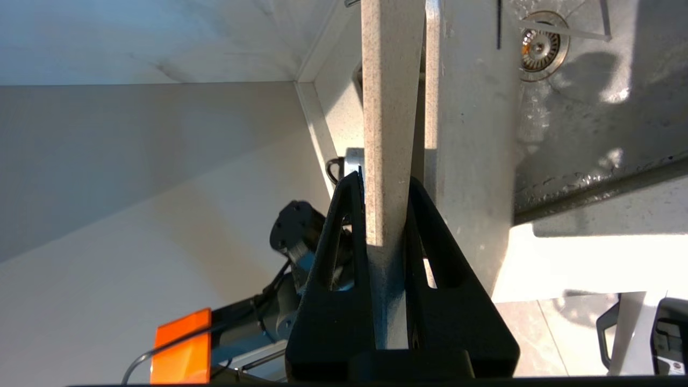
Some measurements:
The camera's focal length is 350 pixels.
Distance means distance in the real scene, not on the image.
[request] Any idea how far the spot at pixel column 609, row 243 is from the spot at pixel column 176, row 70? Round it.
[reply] 0.85 m.
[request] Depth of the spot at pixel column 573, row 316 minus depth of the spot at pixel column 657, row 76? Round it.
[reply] 0.72 m.
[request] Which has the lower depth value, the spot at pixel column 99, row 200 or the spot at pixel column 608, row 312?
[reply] The spot at pixel column 99, row 200.
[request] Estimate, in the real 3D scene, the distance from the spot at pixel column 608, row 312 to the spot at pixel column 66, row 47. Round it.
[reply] 1.45 m.
